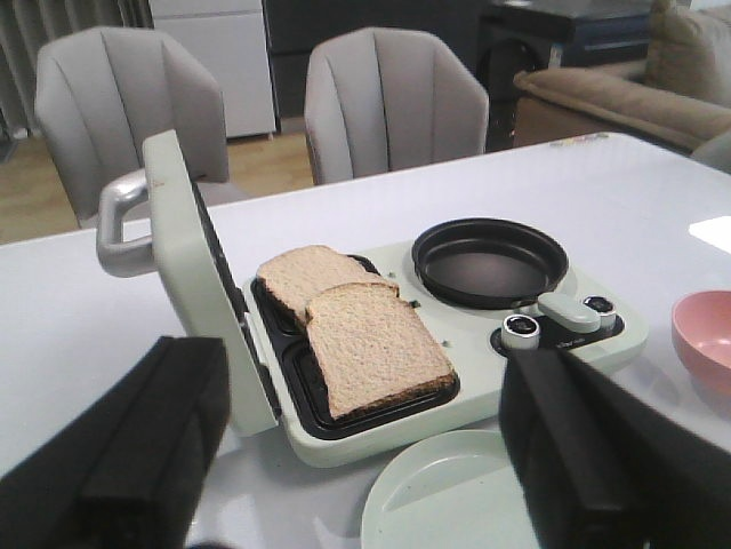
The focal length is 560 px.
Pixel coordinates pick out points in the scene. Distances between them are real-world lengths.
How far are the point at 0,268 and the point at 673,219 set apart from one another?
0.947 metres

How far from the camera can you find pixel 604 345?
1.632 ft

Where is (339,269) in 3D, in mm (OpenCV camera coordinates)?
(-28, 21, 591)

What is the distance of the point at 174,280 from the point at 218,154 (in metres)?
1.435

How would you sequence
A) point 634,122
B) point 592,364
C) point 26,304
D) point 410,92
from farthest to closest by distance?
point 634,122 > point 410,92 > point 26,304 > point 592,364

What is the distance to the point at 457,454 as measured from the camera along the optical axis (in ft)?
1.519

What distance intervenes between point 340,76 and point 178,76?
514mm

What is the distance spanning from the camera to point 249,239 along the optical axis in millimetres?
807

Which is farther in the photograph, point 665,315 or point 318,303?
point 665,315

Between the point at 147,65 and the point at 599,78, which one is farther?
the point at 599,78

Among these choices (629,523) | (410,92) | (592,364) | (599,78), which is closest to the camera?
(629,523)

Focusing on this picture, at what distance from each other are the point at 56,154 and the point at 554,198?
1.226m

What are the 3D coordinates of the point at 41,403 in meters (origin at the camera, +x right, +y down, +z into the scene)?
(-0.315, 0.149, 0.548)

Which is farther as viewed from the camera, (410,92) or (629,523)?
(410,92)

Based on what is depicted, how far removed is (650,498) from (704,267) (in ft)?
2.474

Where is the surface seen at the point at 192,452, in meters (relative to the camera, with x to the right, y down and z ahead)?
(-0.026, 0.031, 0.086)

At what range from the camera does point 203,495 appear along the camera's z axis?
1.475ft

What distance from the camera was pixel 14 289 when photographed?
71.7 cm

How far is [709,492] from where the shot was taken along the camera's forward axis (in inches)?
2.47

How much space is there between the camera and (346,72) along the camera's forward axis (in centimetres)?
138.3

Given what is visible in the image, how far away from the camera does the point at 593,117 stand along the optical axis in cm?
167.7

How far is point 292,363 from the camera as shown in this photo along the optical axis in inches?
19.54

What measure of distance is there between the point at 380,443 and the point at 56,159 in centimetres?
134.5
